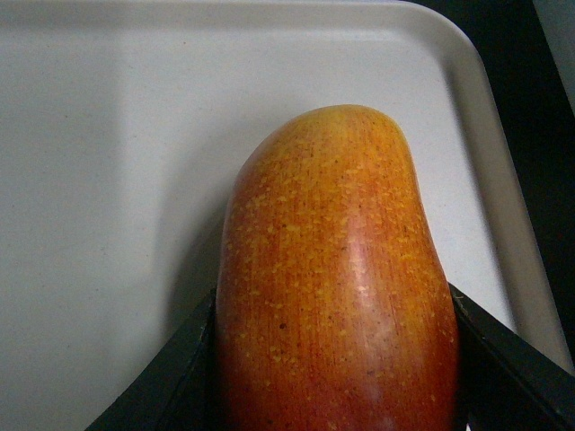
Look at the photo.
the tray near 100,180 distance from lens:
12 cm
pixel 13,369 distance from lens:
10 cm
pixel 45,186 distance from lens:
11 cm
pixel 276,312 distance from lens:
7 cm
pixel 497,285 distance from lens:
13 cm
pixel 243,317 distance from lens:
7 cm
